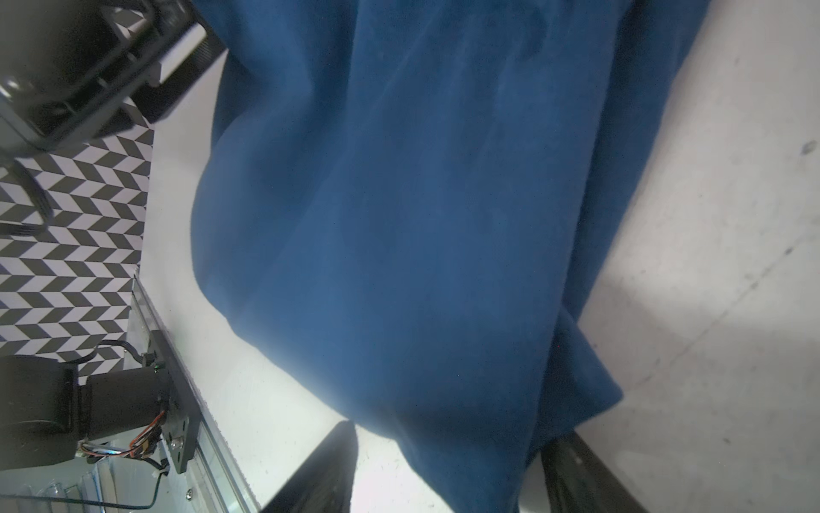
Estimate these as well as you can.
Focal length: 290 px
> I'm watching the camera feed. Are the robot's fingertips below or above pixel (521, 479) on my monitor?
above
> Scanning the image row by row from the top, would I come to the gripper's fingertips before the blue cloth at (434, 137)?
nope
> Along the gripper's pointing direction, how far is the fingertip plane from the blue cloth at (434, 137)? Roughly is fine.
4cm
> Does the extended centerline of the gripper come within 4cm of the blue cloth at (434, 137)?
nope
